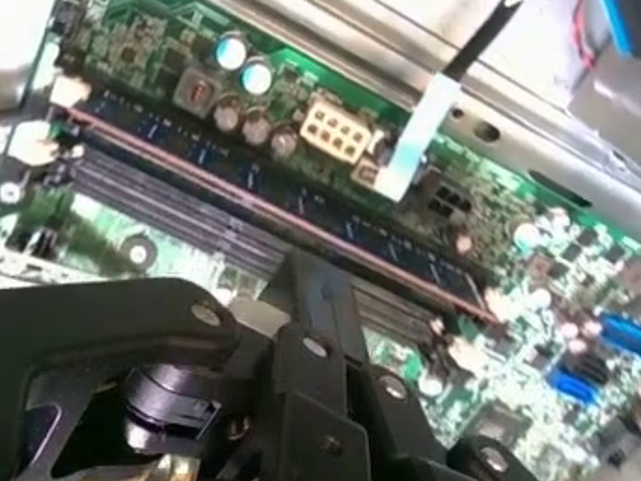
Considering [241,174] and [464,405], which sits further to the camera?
[464,405]

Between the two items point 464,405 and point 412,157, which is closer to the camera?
point 412,157

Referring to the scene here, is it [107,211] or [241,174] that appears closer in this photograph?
[241,174]

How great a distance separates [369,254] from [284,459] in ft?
0.439

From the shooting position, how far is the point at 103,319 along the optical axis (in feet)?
0.315

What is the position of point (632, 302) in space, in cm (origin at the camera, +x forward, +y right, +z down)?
(25.5, 10.6, 2.2)

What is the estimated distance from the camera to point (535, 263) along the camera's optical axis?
246 millimetres

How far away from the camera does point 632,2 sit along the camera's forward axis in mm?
187

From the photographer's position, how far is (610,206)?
25.0 cm

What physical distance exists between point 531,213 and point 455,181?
0.028 meters

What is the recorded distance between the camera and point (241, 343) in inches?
4.64

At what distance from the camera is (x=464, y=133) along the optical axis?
238 millimetres

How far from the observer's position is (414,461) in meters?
0.096

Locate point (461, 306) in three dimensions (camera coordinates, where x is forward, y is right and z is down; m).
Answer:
(0.223, 0.042, 0.020)

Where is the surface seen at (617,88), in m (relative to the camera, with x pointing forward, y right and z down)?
(0.215, 0.083, -0.042)

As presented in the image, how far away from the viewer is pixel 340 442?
0.092 metres

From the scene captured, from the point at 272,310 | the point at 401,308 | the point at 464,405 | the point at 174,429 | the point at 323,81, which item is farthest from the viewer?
the point at 464,405

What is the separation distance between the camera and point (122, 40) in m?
0.213

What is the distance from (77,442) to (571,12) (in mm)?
195

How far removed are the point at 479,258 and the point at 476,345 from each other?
2.9 centimetres

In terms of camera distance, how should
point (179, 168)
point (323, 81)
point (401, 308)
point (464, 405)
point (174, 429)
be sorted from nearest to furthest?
point (174, 429), point (179, 168), point (323, 81), point (401, 308), point (464, 405)

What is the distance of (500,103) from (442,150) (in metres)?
0.026

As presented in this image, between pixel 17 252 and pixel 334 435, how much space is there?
167mm
